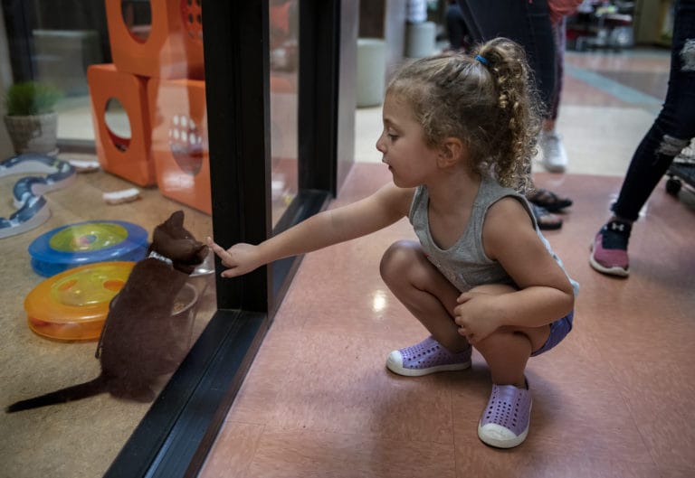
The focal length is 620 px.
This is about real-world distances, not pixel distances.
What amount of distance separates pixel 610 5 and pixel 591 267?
28.5ft

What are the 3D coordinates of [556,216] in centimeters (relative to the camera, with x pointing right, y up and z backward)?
(66, 7, -198)

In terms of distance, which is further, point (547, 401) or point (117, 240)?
point (117, 240)

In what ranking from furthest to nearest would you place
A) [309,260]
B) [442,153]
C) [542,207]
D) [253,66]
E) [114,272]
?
[542,207] > [309,260] > [114,272] > [253,66] > [442,153]

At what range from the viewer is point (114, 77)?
1.72 metres

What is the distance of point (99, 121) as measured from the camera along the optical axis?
1.74 metres

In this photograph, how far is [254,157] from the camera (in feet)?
3.73

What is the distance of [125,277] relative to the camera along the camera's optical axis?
1290mm

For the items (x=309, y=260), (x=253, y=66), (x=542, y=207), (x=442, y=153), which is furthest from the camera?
(x=542, y=207)

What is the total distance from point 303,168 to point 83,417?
1218mm

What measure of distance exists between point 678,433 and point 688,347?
1.05 feet

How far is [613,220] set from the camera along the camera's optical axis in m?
1.70

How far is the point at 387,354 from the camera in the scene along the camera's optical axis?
1.22 m

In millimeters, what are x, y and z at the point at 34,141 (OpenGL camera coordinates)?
(-632, 197, -1262)

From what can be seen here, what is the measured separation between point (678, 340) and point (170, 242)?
1061mm

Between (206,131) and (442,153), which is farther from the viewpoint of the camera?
(206,131)

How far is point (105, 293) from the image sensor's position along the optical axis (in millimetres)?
1265

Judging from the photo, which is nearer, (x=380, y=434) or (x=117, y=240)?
(x=380, y=434)

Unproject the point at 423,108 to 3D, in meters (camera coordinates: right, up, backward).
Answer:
(0.10, 0.18, -0.87)

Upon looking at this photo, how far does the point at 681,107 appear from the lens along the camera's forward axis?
1456 mm

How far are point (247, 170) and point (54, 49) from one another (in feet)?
1.69

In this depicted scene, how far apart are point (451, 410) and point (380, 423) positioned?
0.13m

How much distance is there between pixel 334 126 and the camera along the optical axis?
6.79 feet
